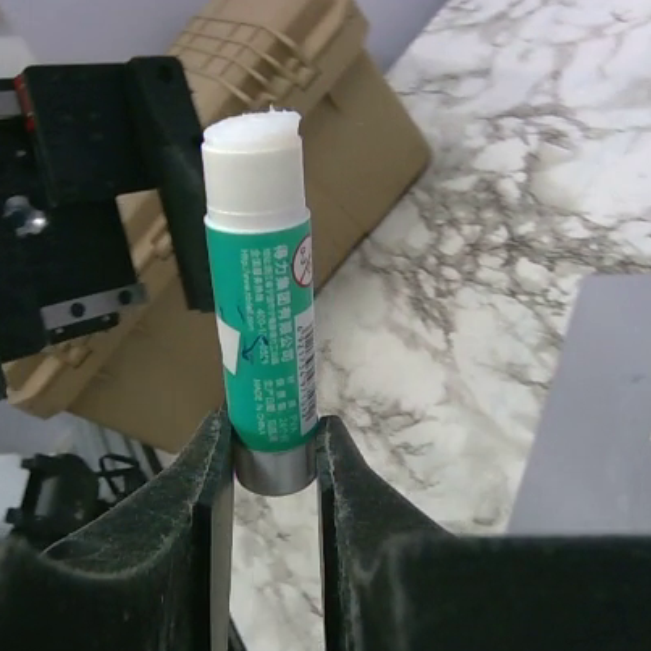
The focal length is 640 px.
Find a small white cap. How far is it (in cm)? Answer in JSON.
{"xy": [252, 149], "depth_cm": 10.3}
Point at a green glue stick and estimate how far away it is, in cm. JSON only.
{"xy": [257, 218], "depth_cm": 10.7}
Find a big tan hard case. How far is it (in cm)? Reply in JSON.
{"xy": [278, 44], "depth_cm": 50.1}
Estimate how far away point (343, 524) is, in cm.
8.3
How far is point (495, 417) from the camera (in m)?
0.454
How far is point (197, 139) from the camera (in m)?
0.239
